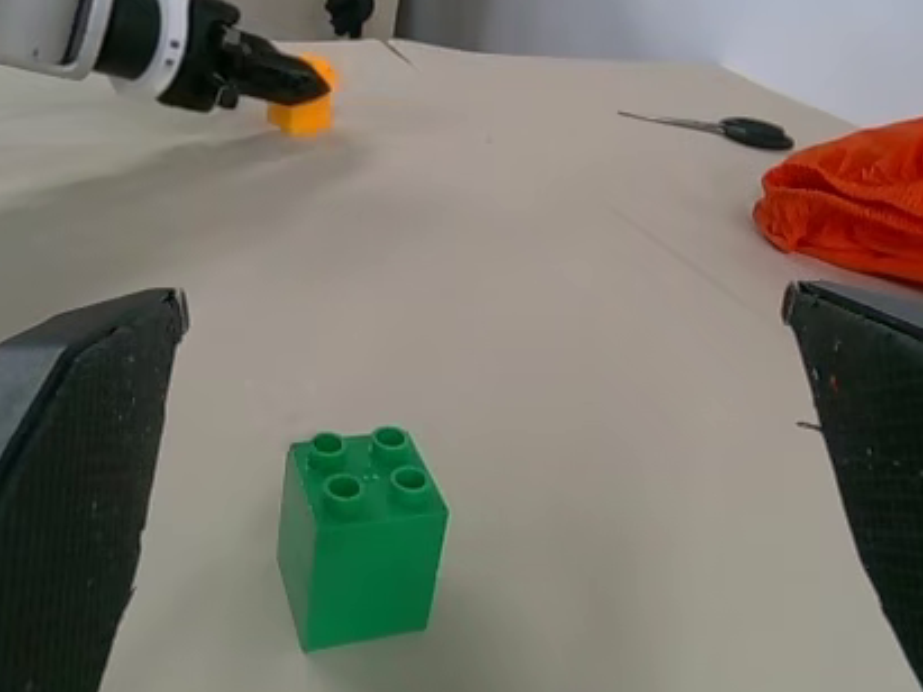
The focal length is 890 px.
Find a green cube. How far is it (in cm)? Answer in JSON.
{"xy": [364, 533], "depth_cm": 19.9}
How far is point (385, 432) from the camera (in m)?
0.22
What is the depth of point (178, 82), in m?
0.46
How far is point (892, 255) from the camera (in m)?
0.47
